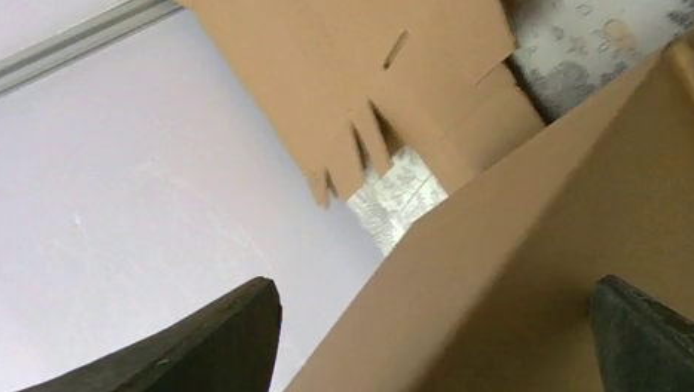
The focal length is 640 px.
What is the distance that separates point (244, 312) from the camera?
125 mm

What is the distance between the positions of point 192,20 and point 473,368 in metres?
0.856

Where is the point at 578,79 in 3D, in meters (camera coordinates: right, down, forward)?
(0.112, -0.056, 0.298)

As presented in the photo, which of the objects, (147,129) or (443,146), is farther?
(147,129)

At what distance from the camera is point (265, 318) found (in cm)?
13.8

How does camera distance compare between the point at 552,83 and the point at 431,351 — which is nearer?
the point at 431,351

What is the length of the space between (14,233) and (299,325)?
35.4 cm

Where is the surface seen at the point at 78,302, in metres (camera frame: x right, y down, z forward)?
(-0.317, 0.128, 0.815)

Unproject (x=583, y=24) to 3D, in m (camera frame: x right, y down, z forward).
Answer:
(0.105, -0.077, 0.276)

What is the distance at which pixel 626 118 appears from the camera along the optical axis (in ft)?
0.499

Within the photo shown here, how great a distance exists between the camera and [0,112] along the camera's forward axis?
845 mm

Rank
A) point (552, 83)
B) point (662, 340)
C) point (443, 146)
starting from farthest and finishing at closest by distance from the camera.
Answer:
point (443, 146), point (552, 83), point (662, 340)

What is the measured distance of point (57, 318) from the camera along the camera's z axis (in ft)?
2.649

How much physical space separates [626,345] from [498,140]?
26.5cm

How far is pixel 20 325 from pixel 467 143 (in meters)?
0.627

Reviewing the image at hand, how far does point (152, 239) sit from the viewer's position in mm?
843

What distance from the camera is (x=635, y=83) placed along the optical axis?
15.8 cm

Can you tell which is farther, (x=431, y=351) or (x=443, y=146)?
(x=443, y=146)

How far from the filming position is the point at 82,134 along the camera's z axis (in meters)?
0.856

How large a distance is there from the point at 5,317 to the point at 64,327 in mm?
64

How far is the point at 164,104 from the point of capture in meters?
0.880

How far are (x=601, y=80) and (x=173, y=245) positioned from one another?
2.172ft

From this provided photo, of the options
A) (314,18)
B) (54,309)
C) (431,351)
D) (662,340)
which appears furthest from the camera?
(54,309)
